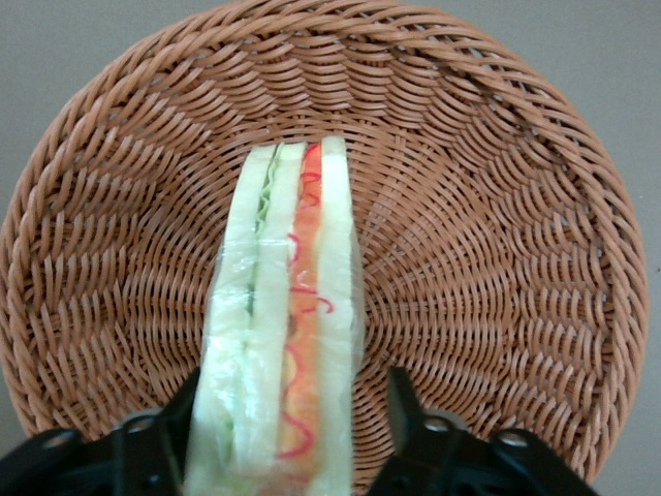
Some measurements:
farther object (the sandwich at (284, 341) | the basket at (496, 258)): The basket
camera depth of the surface at (406, 277): 21.6 cm
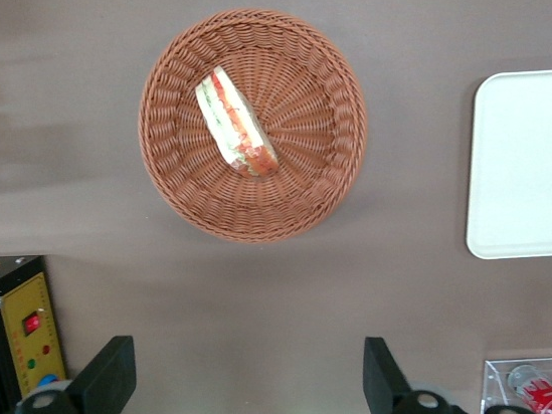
farther object (the sandwich at (235, 123) | the yellow panel at (27, 334)): The yellow panel
camera depth of the surface at (319, 79): 52.3 cm
